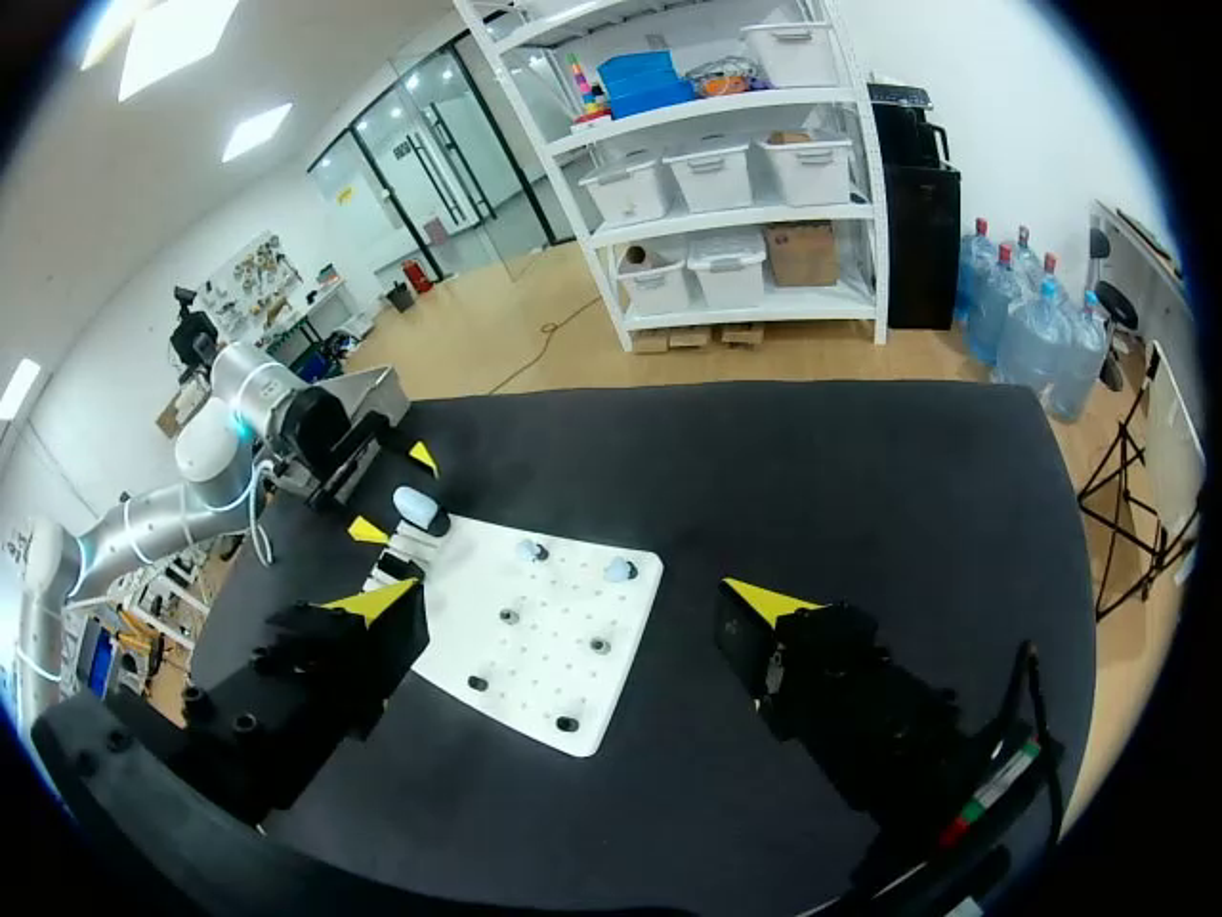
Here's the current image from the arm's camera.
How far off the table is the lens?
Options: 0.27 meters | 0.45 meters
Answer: 0.27 meters
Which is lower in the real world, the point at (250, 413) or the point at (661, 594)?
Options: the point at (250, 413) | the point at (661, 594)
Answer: the point at (661, 594)
